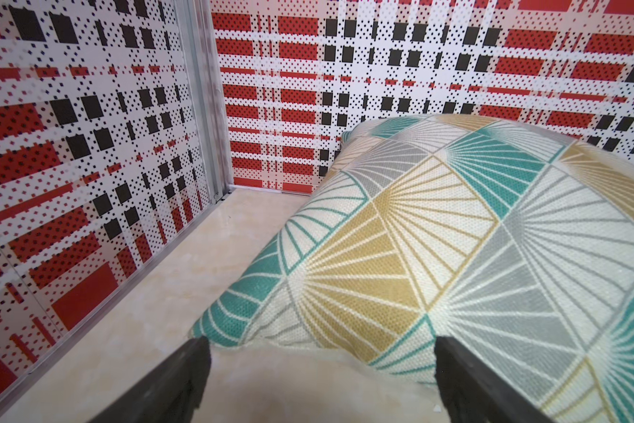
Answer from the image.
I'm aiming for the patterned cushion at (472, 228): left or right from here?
right

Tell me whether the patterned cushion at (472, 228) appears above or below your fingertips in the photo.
above

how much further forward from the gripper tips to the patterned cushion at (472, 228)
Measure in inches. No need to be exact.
around 3 inches

